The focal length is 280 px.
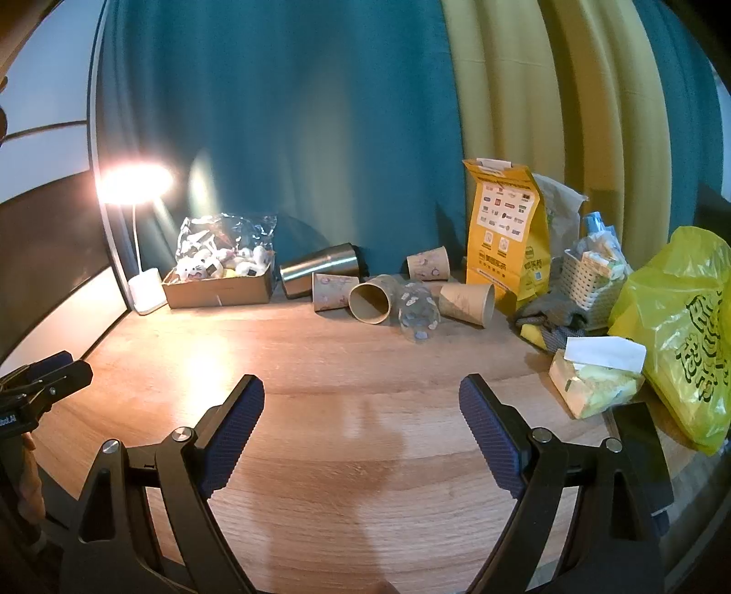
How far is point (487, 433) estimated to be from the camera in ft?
0.27

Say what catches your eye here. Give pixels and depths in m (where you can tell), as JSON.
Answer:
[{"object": "tissue pack", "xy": [594, 379], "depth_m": 0.238}, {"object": "yellow plastic bag", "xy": [685, 329]}, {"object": "clear patterned glass", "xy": [417, 313]}, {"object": "wooden table", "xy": [320, 366], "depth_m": 0.392}, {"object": "white basket", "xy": [590, 274], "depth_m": 0.340}, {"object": "steel tumbler", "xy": [320, 269], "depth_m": 0.544}]

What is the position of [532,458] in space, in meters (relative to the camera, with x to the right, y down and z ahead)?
(0.049, 0.046, 0.062)

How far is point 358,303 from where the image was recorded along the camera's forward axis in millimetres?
492

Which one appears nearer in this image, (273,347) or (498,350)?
(498,350)

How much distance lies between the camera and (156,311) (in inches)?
21.21

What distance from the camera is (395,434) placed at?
283 millimetres

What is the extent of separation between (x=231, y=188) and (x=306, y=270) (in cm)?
25.4

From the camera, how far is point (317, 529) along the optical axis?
18.8cm

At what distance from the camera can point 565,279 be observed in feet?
1.35

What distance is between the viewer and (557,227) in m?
0.40

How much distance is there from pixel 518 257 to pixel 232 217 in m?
0.56

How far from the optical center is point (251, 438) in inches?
10.94

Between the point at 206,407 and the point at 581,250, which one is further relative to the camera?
the point at 581,250

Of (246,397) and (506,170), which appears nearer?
(246,397)

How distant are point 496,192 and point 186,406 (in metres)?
0.59

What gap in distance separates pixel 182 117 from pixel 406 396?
686mm

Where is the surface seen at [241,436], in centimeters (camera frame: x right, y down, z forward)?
(-4.4, 4.9, 8.6)
